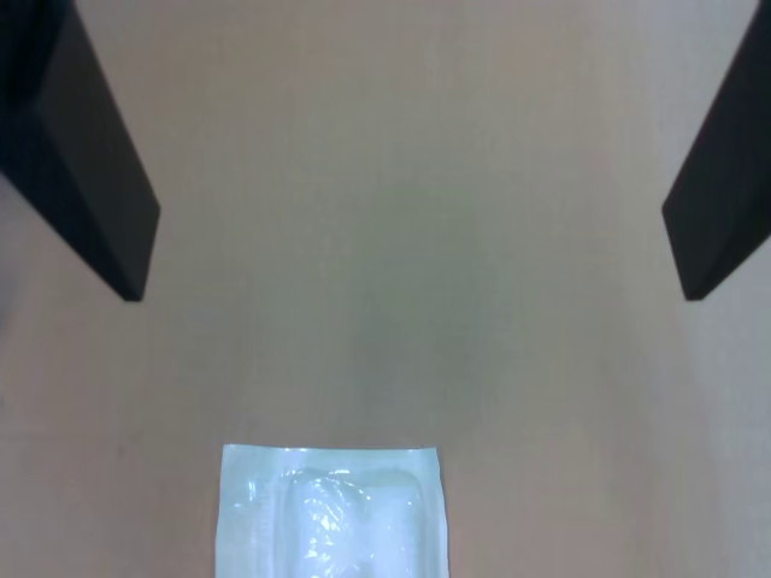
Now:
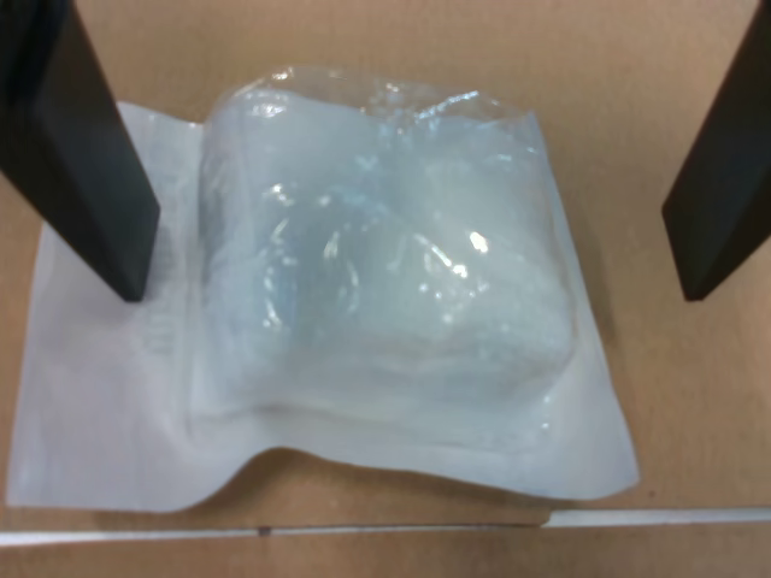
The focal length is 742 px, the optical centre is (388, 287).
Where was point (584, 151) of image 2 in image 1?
[466, 453]
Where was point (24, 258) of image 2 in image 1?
[207, 518]
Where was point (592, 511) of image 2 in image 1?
out of view
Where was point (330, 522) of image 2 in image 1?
out of view
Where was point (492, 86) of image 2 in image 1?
[424, 413]
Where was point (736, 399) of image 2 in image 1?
out of view
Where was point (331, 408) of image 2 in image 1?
out of view
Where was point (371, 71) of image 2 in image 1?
[364, 407]
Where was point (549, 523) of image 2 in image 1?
out of view
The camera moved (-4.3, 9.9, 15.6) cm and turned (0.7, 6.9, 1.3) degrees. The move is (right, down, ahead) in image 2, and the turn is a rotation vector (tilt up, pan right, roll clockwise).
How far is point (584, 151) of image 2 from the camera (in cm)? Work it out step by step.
In image 1: (466, 453)
Lens distortion: small
Corrected for the turn = (466, 453) rotated by (-0.7, -6.9, -1.3) degrees = (380, 461)
Disparity in y = 461 - 151 = 310 px
Pixels from centre = 461 - 287 = 174 px
Depth = (focal length · move down - pixels from centre · move ahead) / disparity = (742 · 9.9 - 174 · 15.6) / 310 = (7345.8 - 2714.4) / 310 = 4631.4 / 310 = 14.9 cm
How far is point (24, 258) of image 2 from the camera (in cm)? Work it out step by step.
In image 1: (207, 518)
Lens distortion: small
Corrected for the turn = (207, 518) rotated by (-0.7, -6.9, -1.3) degrees = (114, 542)
Disparity in y = 542 - 258 = 284 px
Pixels from centre = 542 - 287 = 255 px
Depth = (focal length · move down - pixels from centre · move ahead) / disparity = (742 · 9.9 - 255 · 15.6) / 284 = (7345.8 - 3978) / 284 = 3367.8 / 284 = 11.9 cm
